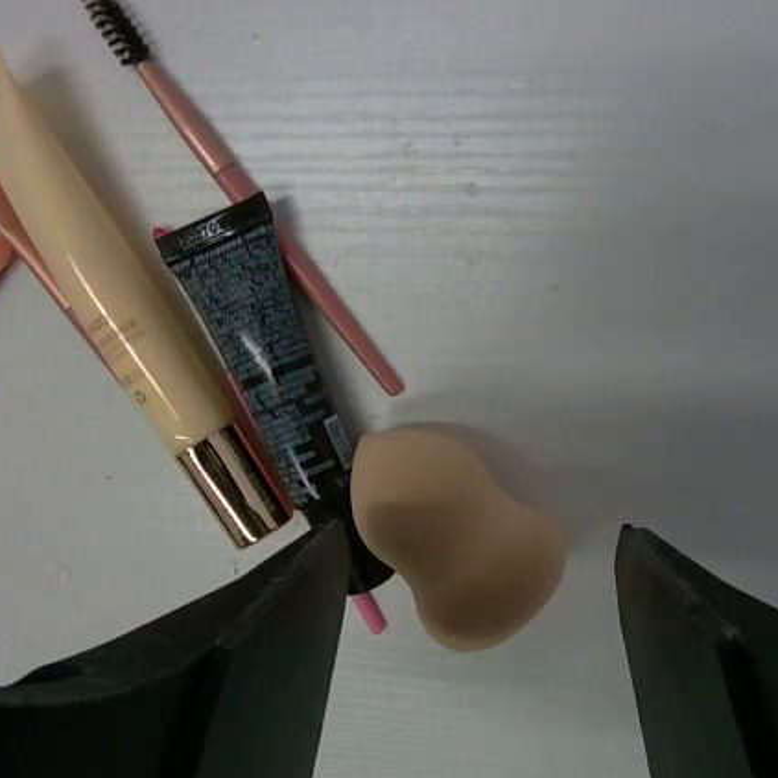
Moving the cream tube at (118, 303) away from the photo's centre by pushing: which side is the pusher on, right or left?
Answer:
Right
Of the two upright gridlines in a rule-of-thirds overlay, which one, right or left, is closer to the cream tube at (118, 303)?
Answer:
Left
